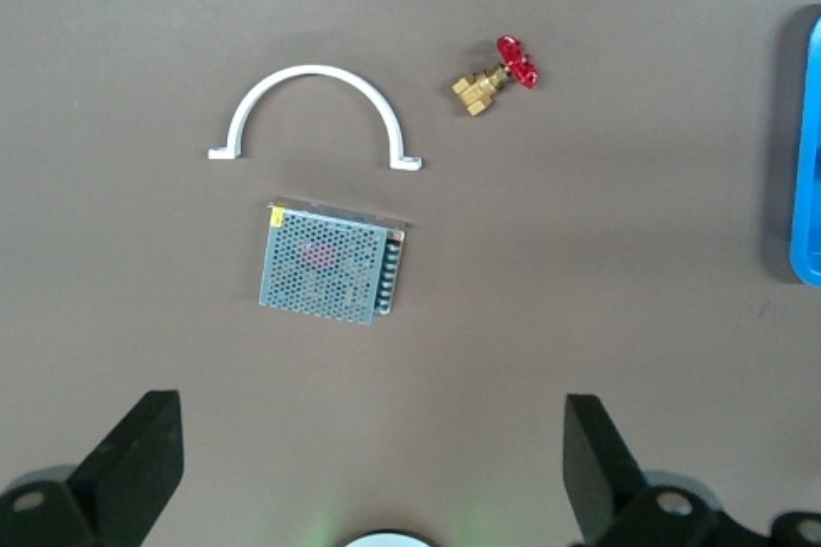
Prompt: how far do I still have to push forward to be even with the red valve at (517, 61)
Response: 41.1cm

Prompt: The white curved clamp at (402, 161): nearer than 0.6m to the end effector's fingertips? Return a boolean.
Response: true

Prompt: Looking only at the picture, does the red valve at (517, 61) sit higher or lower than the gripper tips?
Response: higher

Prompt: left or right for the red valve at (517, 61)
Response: right

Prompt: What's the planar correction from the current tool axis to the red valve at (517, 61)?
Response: right: 10.0cm, then up: 13.4cm

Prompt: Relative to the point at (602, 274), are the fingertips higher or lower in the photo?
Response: lower

